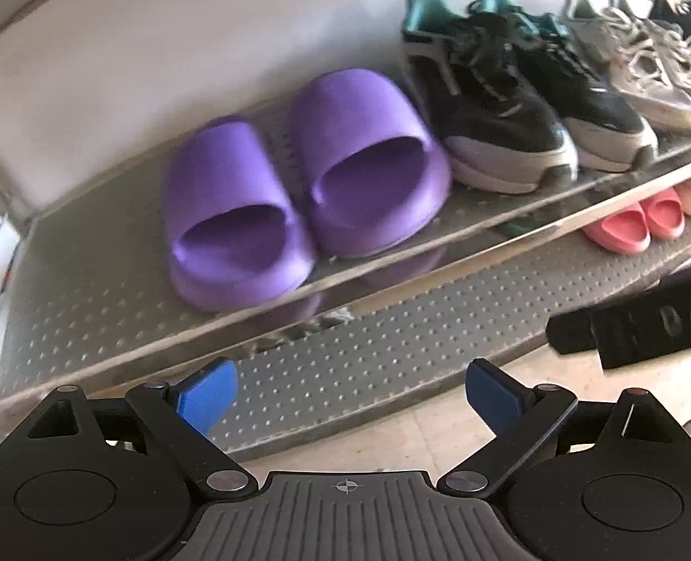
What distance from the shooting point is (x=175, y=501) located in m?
0.055

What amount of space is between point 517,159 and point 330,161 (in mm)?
126

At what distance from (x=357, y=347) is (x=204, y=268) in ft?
1.033

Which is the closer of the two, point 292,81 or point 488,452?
point 488,452

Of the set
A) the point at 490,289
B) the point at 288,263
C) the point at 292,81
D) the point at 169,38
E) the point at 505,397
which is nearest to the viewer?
the point at 505,397

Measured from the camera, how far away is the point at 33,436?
66 mm

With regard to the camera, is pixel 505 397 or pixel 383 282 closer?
pixel 505 397

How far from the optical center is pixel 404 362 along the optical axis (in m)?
0.520

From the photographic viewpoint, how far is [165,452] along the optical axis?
70 millimetres

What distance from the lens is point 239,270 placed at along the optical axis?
10.31 inches

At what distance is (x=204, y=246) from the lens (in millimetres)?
276

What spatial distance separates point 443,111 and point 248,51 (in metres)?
0.245

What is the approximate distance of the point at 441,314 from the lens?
55.1 cm

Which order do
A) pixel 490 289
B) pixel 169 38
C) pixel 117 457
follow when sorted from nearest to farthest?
pixel 117 457, pixel 169 38, pixel 490 289

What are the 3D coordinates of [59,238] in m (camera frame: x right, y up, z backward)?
(-0.327, 0.045, -0.381)

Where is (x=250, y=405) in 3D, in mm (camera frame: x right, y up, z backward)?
(-128, -169, -523)

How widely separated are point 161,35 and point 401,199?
12.84 inches

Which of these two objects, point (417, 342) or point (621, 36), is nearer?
point (621, 36)

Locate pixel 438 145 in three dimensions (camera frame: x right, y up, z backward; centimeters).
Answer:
(6.7, 9.8, -28.0)

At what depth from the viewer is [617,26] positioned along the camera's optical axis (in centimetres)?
29.7

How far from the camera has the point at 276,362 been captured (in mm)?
553

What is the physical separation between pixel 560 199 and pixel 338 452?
41.1cm

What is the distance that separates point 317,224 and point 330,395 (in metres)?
0.302
